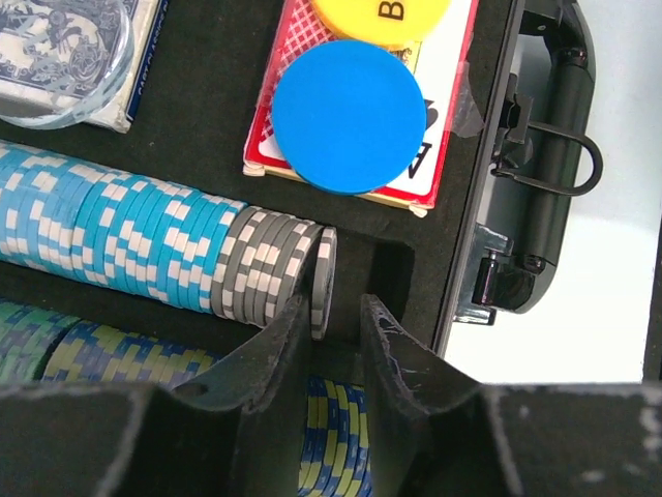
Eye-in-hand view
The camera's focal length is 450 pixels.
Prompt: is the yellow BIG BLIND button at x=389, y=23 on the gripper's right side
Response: yes

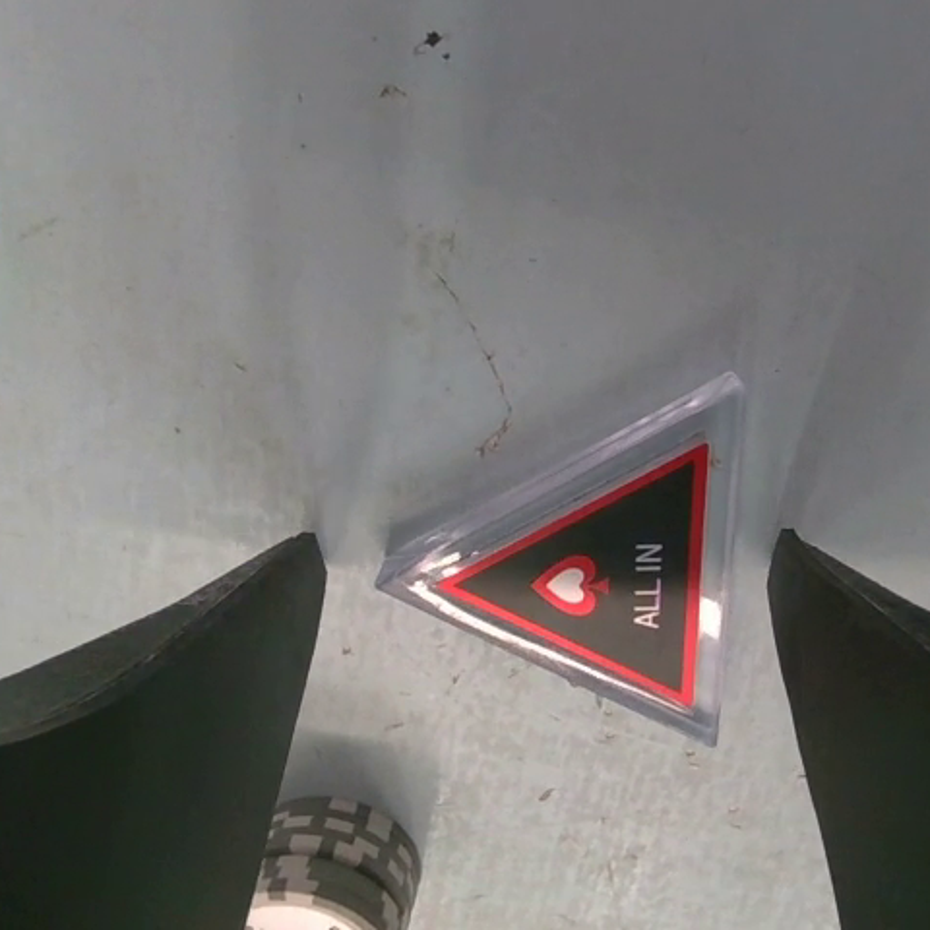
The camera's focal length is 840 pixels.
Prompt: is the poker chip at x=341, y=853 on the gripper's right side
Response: no

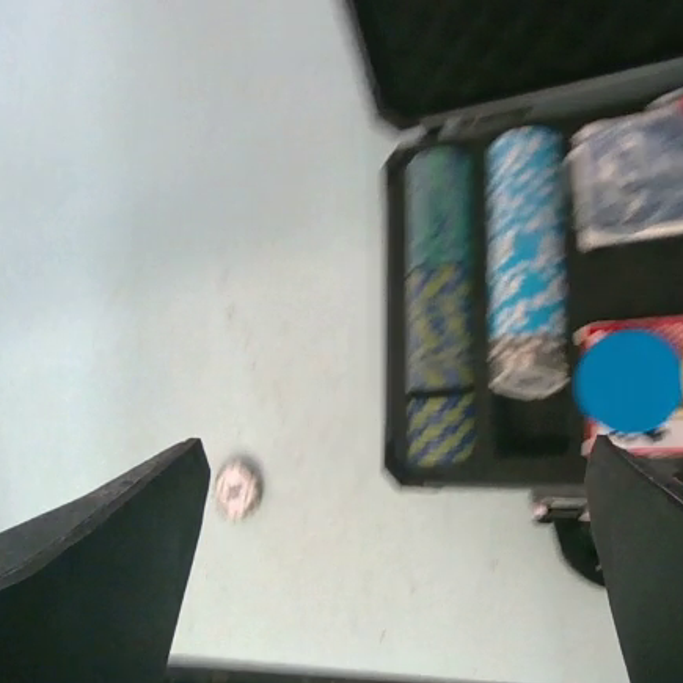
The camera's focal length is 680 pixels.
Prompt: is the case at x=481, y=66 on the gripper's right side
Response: yes

